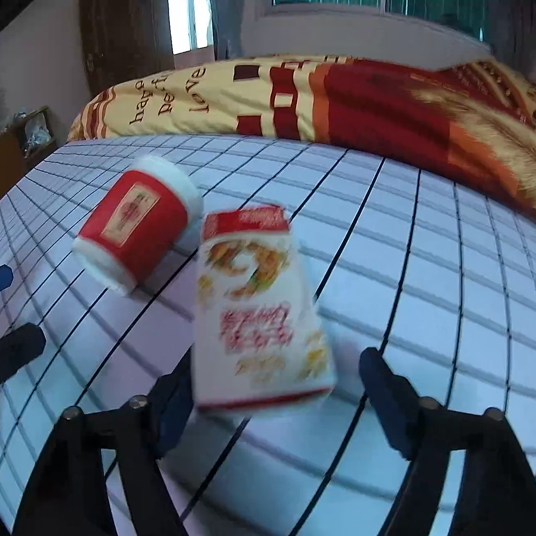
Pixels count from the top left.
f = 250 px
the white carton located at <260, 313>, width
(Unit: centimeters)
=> roughly 5.0 centimetres
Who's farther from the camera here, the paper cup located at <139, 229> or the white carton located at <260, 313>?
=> The paper cup is the more distant one.
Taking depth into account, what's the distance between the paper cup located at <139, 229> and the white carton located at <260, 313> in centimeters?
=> They're about 9.1 centimetres apart.
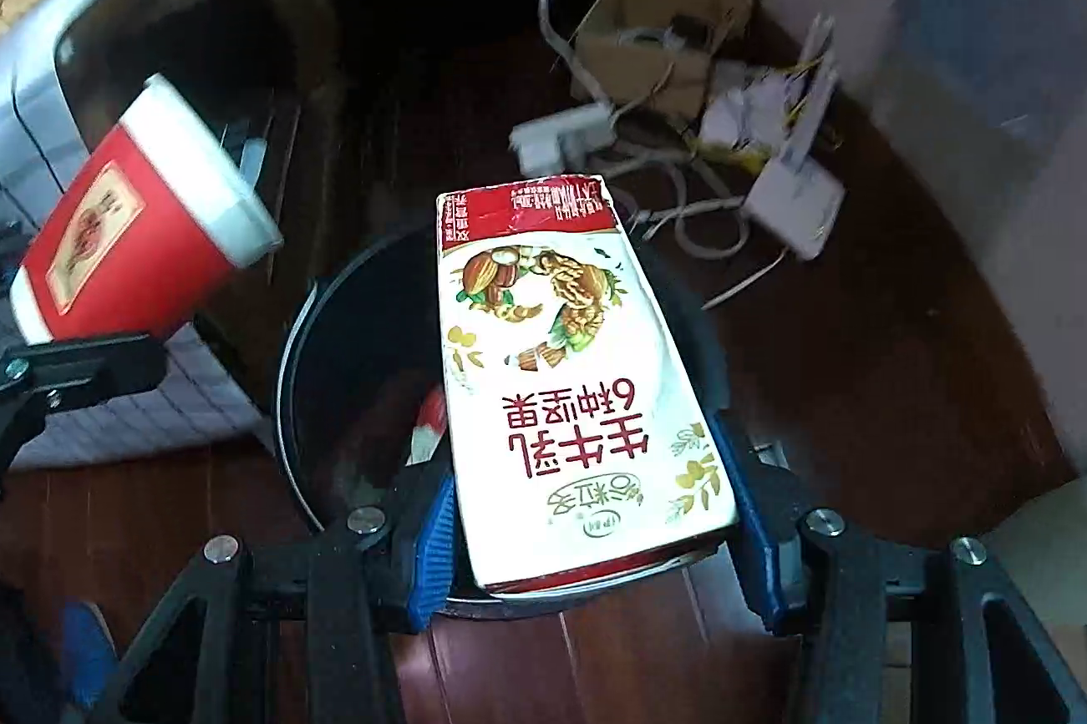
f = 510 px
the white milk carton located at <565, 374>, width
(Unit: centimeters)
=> roughly 5.0 centimetres
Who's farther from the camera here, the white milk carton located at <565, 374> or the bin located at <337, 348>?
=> The bin is the more distant one.
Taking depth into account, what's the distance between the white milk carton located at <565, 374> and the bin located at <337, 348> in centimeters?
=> They're about 24.3 centimetres apart.
